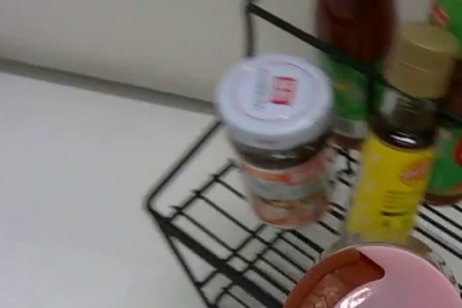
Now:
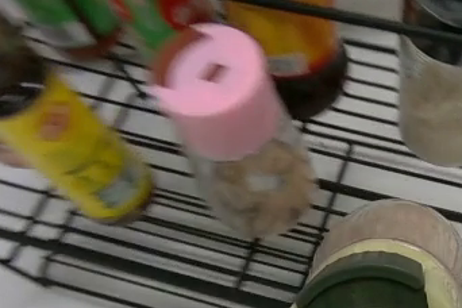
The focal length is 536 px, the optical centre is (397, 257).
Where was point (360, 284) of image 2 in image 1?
moved
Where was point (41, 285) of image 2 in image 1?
out of view
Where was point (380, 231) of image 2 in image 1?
out of view
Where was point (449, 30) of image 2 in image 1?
out of view
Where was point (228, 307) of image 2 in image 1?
out of view
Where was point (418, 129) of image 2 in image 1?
out of view
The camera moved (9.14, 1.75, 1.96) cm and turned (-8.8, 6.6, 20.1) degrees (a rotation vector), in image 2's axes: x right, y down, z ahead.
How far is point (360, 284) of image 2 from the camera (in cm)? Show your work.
Same point in image 1: it moved, so can't triangulate
Depth: about 12.3 cm
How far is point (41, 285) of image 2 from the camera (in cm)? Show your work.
Same point in image 1: out of view, so can't triangulate
Depth: about 44.2 cm
